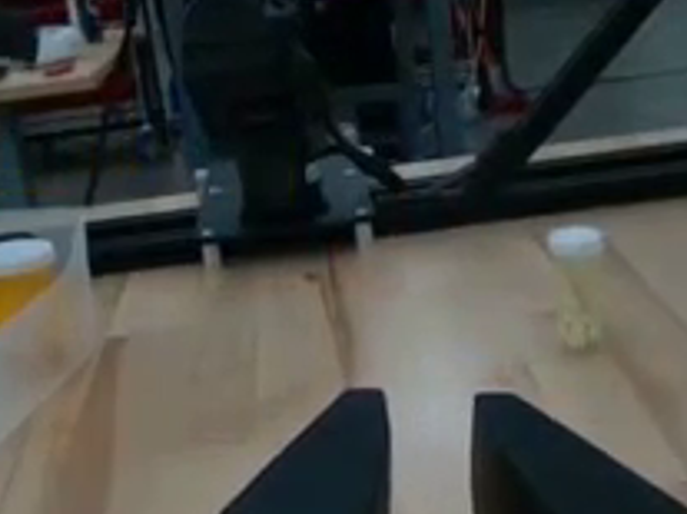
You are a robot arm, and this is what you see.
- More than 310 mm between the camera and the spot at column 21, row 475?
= yes
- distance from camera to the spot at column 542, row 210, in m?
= 0.772
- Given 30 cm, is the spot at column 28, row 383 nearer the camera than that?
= no
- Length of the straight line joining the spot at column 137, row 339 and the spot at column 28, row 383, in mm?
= 94
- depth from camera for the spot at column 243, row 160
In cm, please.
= 74.9
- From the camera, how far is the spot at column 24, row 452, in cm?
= 52.8
